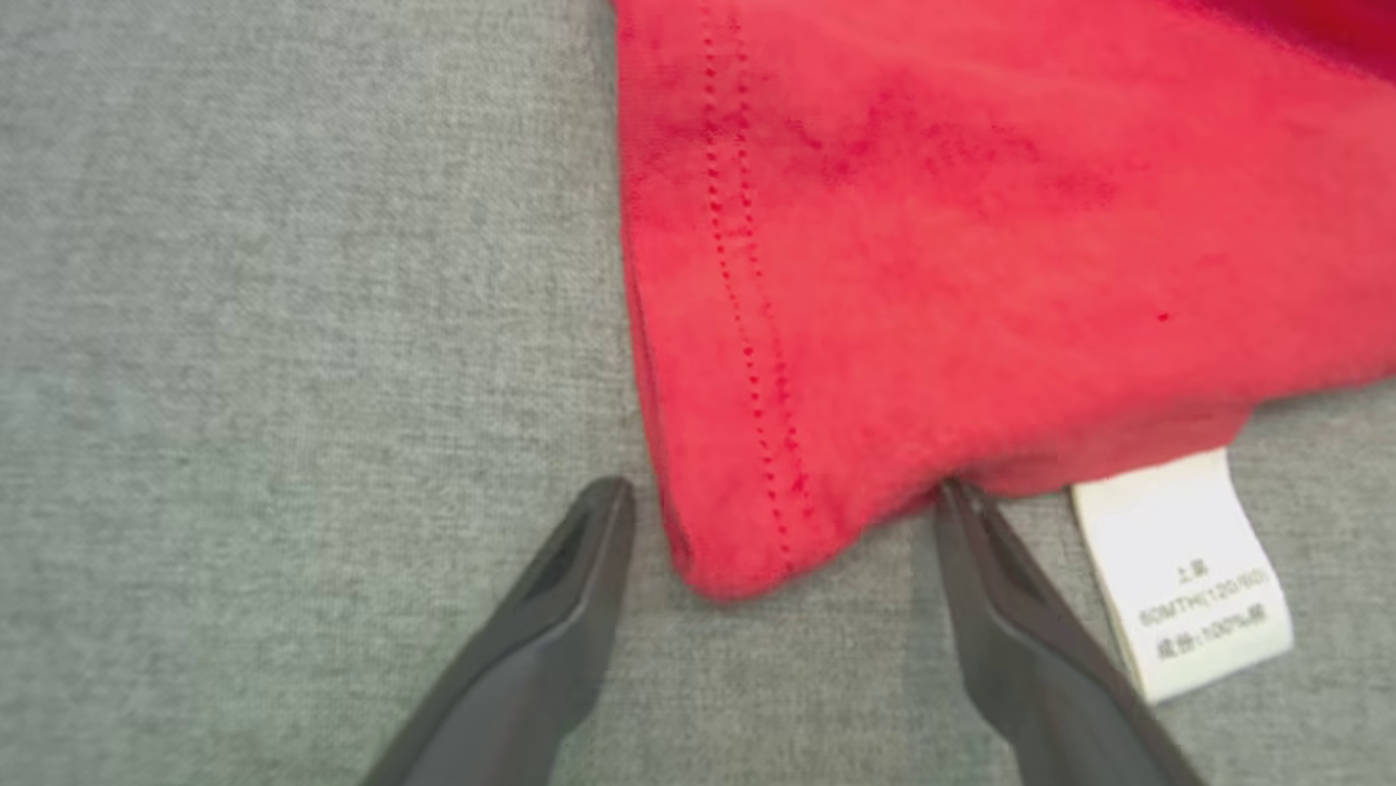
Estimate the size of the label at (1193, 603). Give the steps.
True size ≈ 3.1 cm
Edges: (1152, 468), (1217, 678)
Size in the image = √((1217 − 1152)² + (678 − 468)²) = 220 px
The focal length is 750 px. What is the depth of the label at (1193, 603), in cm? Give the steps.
Depth = focal length × true size ÷ size in the image = 750 × 3.1 ÷ 220 = 10.6 cm
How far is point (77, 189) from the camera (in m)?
0.10
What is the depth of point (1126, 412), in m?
0.11
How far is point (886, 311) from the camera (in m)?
0.11
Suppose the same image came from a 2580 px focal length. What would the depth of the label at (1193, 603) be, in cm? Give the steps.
Depth = focal length × true size ÷ size in the image = 2580 × 3.1 ÷ 220 = 36.4 cm
